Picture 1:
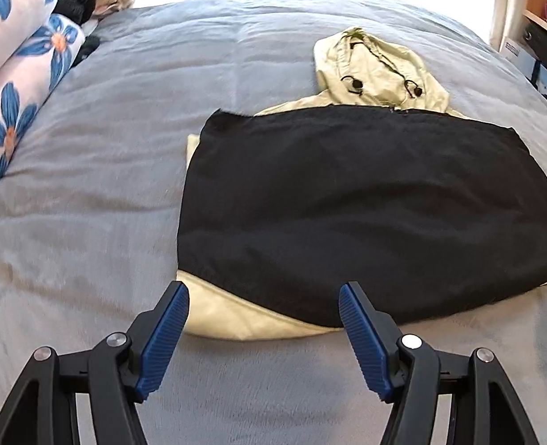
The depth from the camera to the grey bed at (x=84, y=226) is 27.6 centimetres.
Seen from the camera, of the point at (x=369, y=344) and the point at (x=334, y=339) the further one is the point at (x=334, y=339).
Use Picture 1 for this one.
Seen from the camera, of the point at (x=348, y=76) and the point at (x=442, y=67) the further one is the point at (x=442, y=67).
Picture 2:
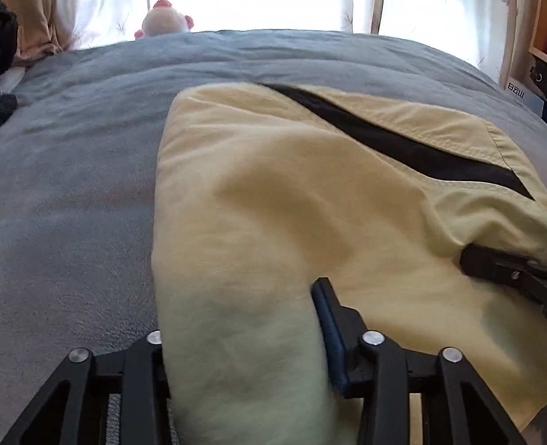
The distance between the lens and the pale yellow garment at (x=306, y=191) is 12.7 centimetres.
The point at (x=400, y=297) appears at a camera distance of 12.4 centimetres.
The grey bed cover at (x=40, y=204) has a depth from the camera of 18.0 centimetres.
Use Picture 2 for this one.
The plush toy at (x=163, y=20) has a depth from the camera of 63.8 centimetres.
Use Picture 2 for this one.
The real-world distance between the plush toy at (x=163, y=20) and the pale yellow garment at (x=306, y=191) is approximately 88.2 centimetres.
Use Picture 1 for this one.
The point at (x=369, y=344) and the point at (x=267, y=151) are 26.8 centimetres apart.
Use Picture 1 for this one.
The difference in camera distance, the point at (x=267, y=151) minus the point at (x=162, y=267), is 6.5 centimetres.
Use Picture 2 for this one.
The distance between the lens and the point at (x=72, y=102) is 30.2 centimetres.
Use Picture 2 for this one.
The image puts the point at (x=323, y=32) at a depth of 66.0 centimetres.
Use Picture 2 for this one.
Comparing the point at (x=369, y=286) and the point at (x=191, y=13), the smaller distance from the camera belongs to the point at (x=369, y=286).
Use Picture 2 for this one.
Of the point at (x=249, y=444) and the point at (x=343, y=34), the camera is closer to the point at (x=249, y=444).
